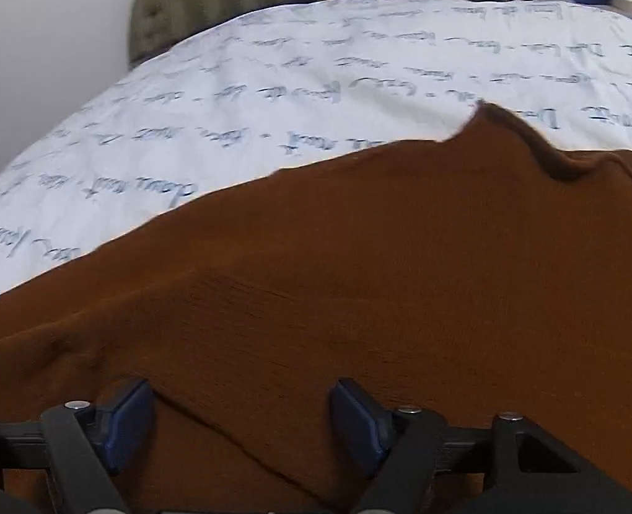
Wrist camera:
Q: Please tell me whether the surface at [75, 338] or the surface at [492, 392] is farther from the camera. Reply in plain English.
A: Of the surface at [75, 338] and the surface at [492, 392], the one sitting further away is the surface at [75, 338].
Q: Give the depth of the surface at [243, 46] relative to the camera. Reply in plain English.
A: The z-distance from the camera to the surface at [243, 46] is 18.5 inches.
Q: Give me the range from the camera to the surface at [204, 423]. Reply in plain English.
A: From where the picture was taken, the surface at [204, 423] is about 5.8 inches away.
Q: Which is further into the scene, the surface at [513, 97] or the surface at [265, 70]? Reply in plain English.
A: Between the surface at [513, 97] and the surface at [265, 70], the greater distance from the camera belongs to the surface at [265, 70].
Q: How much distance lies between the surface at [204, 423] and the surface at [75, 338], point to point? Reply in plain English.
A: The distance from the surface at [204, 423] to the surface at [75, 338] is 3.5 inches.
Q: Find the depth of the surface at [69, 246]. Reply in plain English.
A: In camera coordinates, the surface at [69, 246] has a depth of 10.7 inches.
